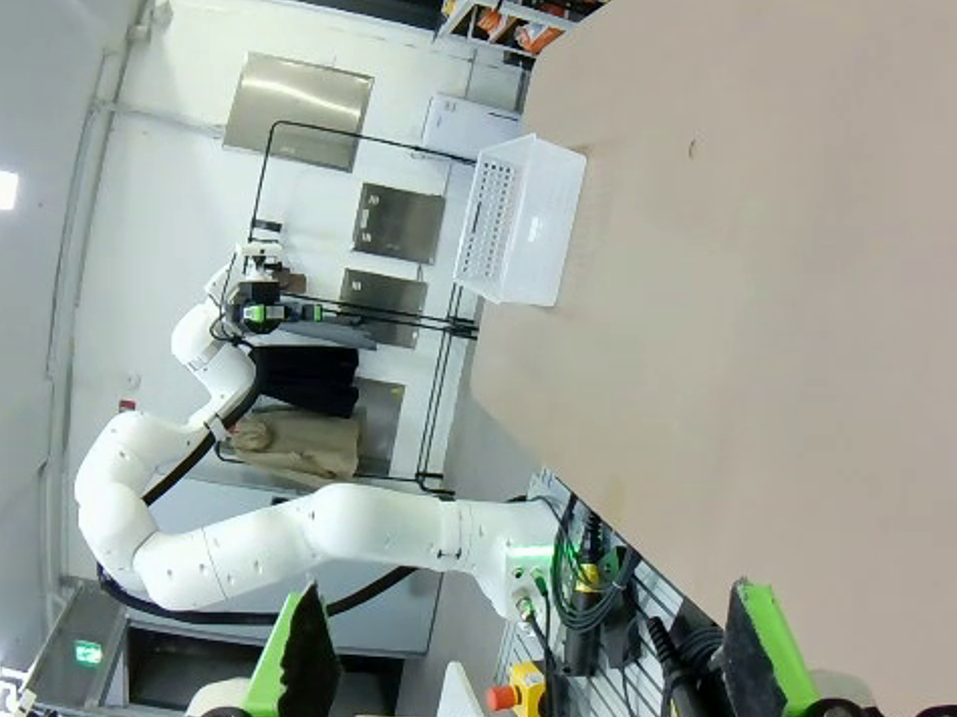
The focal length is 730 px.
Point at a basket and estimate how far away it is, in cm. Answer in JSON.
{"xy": [518, 216], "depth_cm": 84.0}
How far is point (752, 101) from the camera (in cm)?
53.9
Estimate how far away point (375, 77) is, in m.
3.888
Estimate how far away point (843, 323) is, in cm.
42.3
